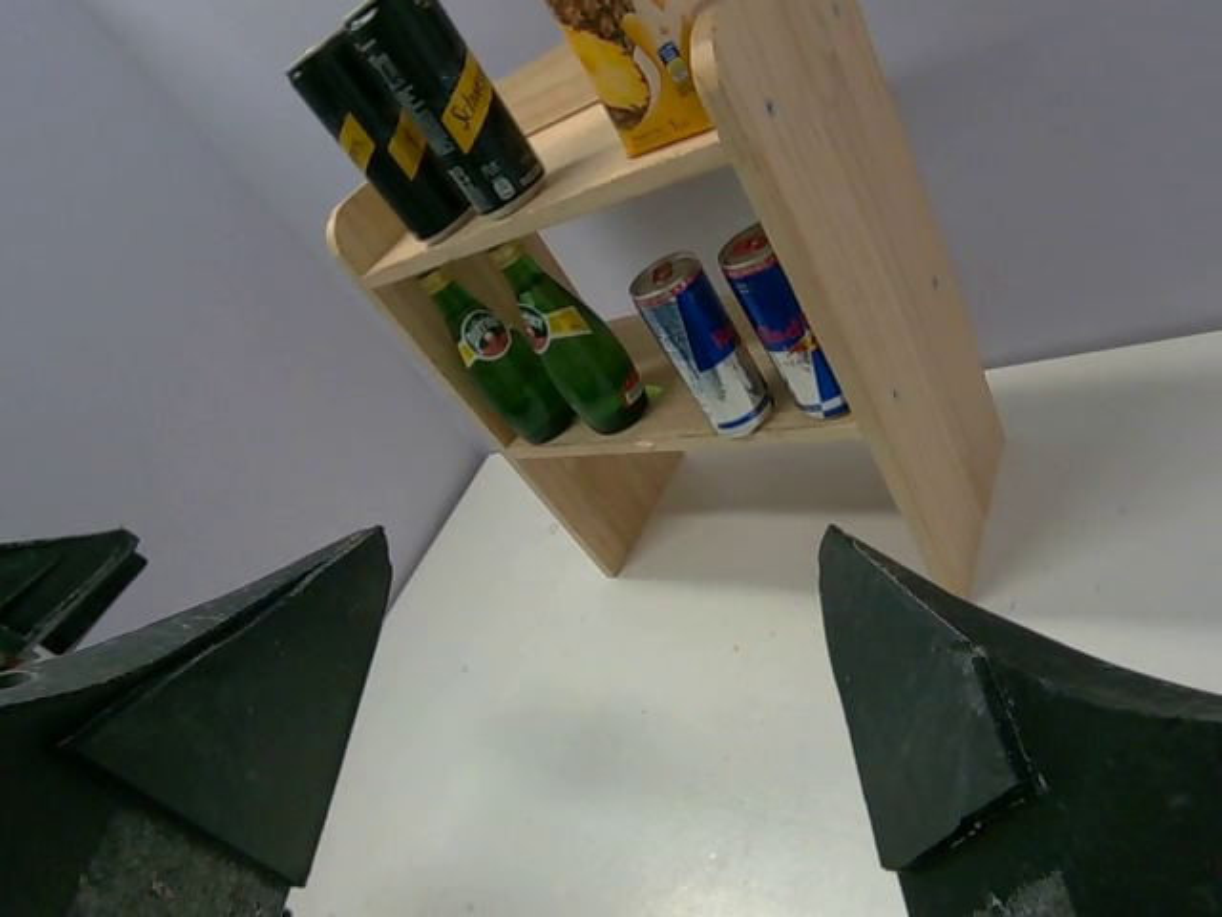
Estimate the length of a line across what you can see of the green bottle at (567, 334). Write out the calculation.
Real span: about 5.8 cm
Edges: (538, 354), (597, 315)
Span in the image = sqrt((597 - 538)^2 + (354 - 315)^2) = 71 px
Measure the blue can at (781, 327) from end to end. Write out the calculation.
Real span: about 13.8 cm
Edges: (735, 235), (827, 418)
Span in the image = sqrt((827 - 735)^2 + (418 - 235)^2) = 205 px
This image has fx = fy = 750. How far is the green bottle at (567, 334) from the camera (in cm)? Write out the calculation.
Depth = focal length * real span / span in the image = 750 * 5.8 / 71 = 61.3 cm
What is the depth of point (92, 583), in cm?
43.5
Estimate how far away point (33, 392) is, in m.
0.766
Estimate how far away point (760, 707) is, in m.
0.641
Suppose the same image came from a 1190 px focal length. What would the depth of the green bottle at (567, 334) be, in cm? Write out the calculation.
Depth = focal length * real span / span in the image = 1190 * 5.8 / 71 = 97.2 cm
